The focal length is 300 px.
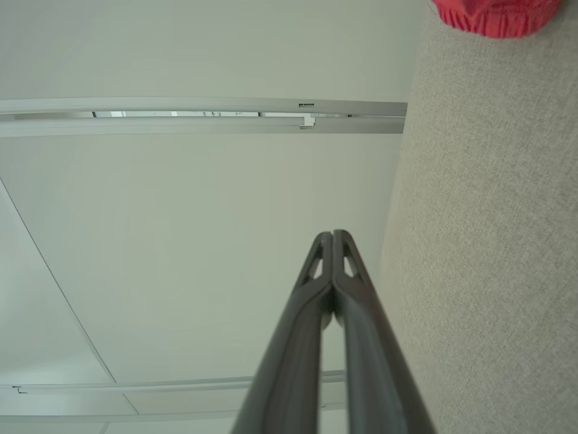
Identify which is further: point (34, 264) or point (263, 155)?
point (34, 264)

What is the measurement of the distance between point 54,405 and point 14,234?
2.700 ft

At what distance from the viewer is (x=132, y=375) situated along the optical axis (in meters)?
1.097

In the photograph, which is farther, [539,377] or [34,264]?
[34,264]

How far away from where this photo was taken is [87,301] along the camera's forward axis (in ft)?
2.996

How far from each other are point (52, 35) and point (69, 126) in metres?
0.176

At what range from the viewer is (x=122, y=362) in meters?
1.060

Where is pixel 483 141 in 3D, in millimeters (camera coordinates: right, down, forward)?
(130, -51, 185)

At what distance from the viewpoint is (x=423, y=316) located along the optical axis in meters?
0.279

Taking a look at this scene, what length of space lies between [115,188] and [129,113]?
0.612 ft

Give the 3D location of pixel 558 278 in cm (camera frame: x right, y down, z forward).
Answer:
(13.0, 3.0, 12.7)

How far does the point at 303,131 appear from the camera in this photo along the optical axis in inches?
26.71

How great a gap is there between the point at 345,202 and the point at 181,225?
0.423 meters

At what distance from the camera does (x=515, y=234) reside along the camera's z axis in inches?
6.12

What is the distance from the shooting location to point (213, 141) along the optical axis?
0.690m

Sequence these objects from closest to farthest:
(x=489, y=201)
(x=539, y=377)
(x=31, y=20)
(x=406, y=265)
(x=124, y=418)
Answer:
(x=539, y=377) → (x=489, y=201) → (x=406, y=265) → (x=31, y=20) → (x=124, y=418)

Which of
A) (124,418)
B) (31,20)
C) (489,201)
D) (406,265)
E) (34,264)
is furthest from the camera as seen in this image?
(124,418)

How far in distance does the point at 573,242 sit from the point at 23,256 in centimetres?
109.1

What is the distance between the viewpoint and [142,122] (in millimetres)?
665

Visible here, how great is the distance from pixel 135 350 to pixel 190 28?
0.969 m

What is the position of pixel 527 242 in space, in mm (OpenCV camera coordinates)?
(129, 14, 146)

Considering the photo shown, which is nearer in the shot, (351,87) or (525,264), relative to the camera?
(525,264)

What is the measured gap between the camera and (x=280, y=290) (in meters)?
0.903
